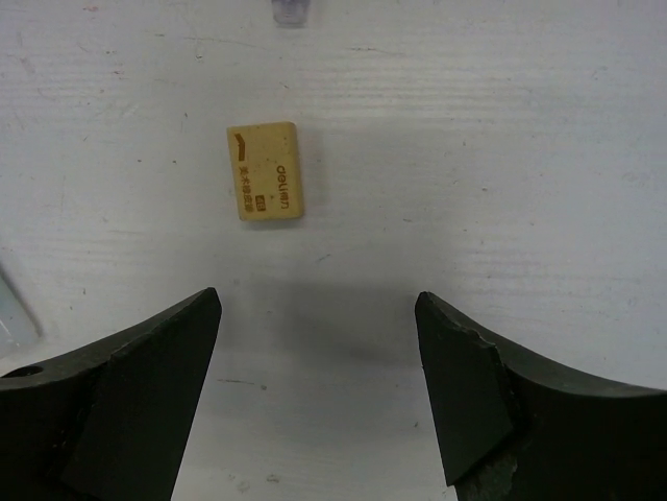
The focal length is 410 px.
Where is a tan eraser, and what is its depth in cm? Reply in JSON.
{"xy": [266, 172], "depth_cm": 13.8}
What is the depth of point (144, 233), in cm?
16.1
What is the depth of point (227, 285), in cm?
16.4
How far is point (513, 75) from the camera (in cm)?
13.5
